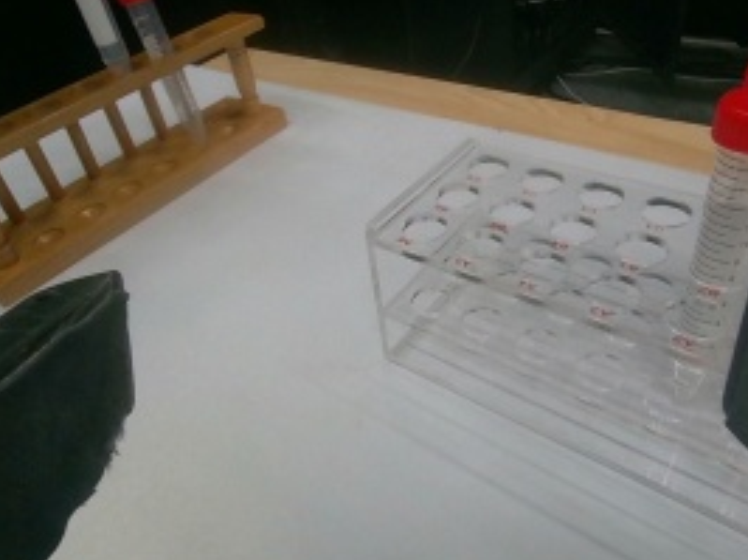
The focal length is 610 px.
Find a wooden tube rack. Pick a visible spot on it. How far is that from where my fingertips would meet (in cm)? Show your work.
Where the fingertips would meet: at (412, 296), depth ≈ 11.2 cm
Wooden tube rack: at (23, 246), depth ≈ 36.7 cm
Forward = object depth − fingertip depth = 36.7 − 11.2 = 25.5 cm
Right of the fingertips ≈ -21.4 cm
Down from the fingertips ≈ -1.5 cm
Total distance = √(forward² + right² + down²) = √(25.5² + (-21.4)² + (-1.5)²) = 33.3 cm
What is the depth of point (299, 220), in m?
0.374
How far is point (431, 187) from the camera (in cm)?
25.0
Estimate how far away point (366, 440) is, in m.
0.243
